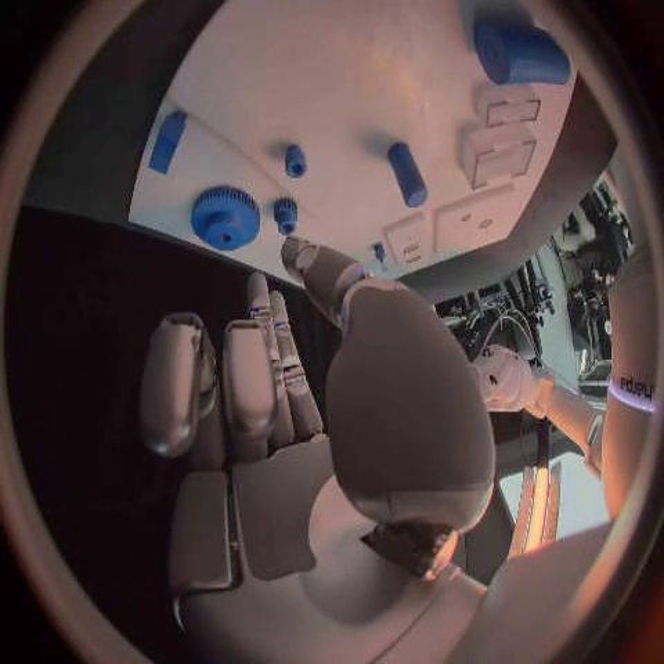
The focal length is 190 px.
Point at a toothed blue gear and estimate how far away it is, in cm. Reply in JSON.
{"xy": [224, 217], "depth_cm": 12.2}
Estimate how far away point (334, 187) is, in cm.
13.0
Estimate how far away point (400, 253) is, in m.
0.245
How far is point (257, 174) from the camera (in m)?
0.113
